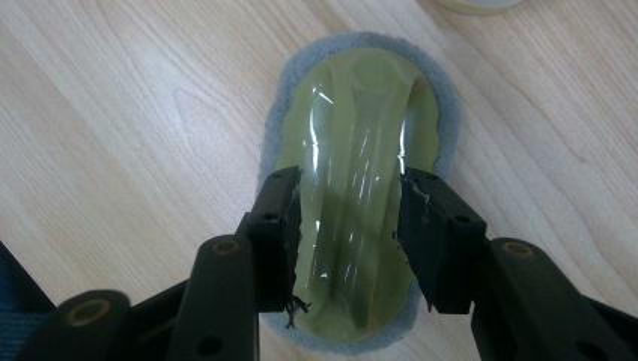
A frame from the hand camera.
scrubber pixel: column 361, row 113
